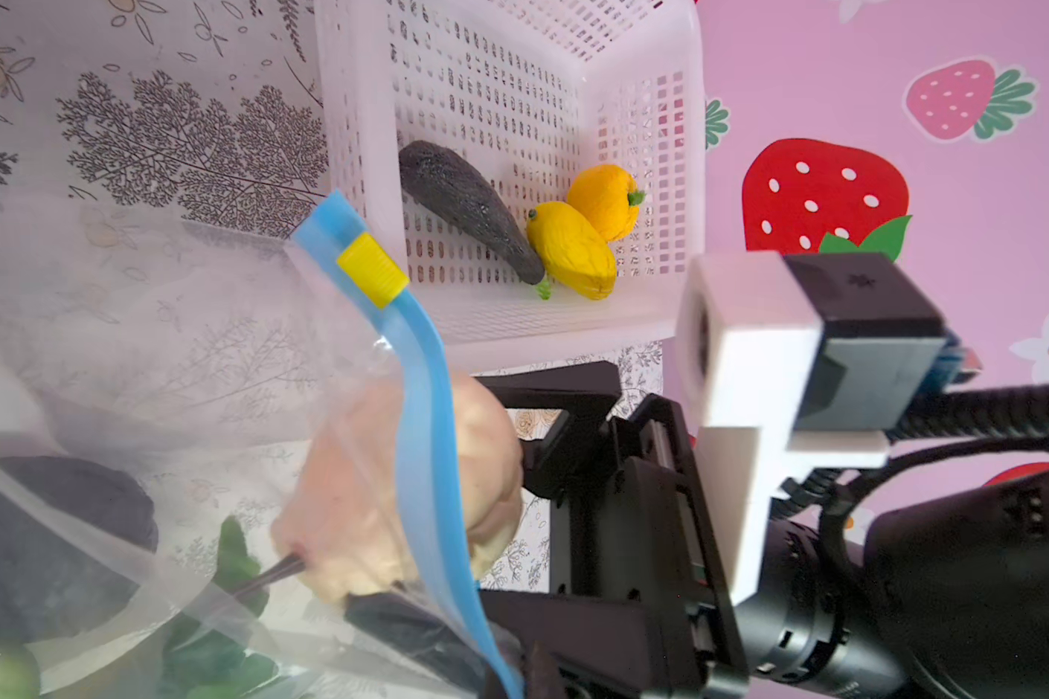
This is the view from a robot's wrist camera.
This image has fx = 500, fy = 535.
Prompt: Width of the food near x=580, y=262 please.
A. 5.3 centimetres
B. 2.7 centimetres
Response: A

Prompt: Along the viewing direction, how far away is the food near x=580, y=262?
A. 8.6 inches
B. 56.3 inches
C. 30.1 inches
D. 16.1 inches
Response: D

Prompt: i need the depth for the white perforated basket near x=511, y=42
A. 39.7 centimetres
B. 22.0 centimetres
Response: A

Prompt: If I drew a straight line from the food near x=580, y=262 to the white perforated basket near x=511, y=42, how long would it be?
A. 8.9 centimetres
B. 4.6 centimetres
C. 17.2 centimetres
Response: C

